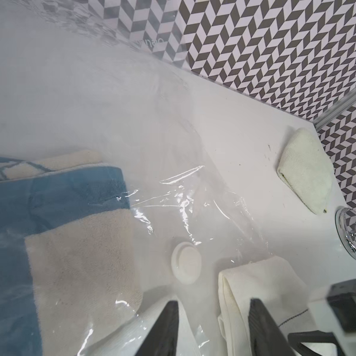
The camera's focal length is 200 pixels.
1. What's the camera's distance to the blue-and-cream towel at (41, 230)? Reply in plain English.
By my estimate, the blue-and-cream towel at (41, 230) is 21.7 centimeters from the camera.
2. Looking at this photo, what's the depth of the point at (241, 77)? Reply in plain English.
The z-distance from the camera to the point at (241, 77) is 54.7 centimeters.
3. Is the point at (354, 323) or is the point at (311, 250) the farther one from the camera? Reply in plain English.
Of the pair the point at (354, 323) and the point at (311, 250), the one farther out is the point at (311, 250).
4. Given 130 centimeters, is the point at (235, 102) nearer the camera than that? True or false?
True.
